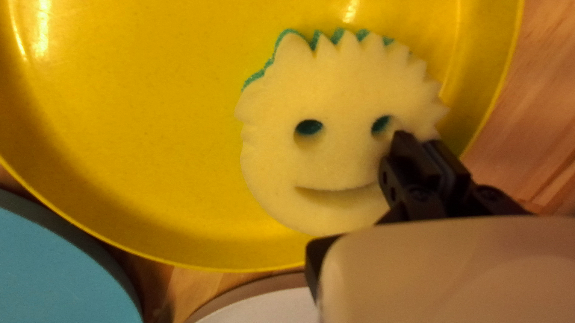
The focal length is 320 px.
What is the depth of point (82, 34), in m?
0.146
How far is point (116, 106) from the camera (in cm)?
16.4
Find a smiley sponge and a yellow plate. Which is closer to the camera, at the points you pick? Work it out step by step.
Smiley sponge: pixel (342, 89), depth ≈ 13.6 cm
Yellow plate: pixel (124, 71), depth ≈ 15.6 cm
Depths: 13.6 < 15.6
Closer: smiley sponge
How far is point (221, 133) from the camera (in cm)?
17.8
